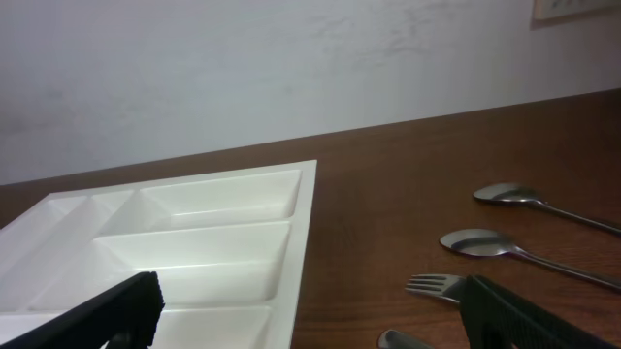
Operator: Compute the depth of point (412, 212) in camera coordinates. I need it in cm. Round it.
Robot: The camera is 37 centimetres from point (412, 212).
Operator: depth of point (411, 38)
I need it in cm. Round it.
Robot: I'd estimate 52 centimetres.
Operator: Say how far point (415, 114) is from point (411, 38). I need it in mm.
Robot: ~134 millimetres
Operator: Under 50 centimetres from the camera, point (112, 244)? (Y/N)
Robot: Y
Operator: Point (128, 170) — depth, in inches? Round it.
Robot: Close to 25 inches.
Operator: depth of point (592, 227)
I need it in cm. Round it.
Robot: Point (592, 227) sits about 30 centimetres away.
